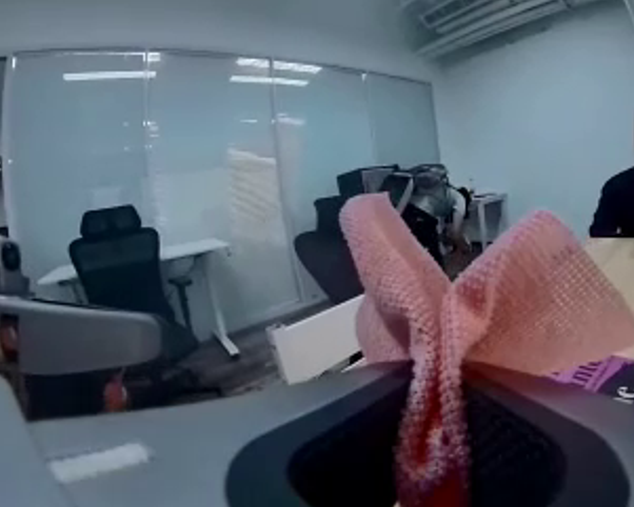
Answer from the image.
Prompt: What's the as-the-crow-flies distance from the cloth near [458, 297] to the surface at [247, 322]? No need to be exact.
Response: Somewhere around 3.0m.

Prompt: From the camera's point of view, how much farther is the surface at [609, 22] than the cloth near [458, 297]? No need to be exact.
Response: 1.5m more distance.

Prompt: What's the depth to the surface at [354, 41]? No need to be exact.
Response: 3.1m or so.

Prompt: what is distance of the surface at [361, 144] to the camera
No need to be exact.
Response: Maybe 3.3m.

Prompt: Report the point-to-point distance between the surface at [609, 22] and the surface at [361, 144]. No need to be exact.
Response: approx 3.0m

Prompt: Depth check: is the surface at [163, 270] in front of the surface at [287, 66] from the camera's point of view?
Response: Yes.

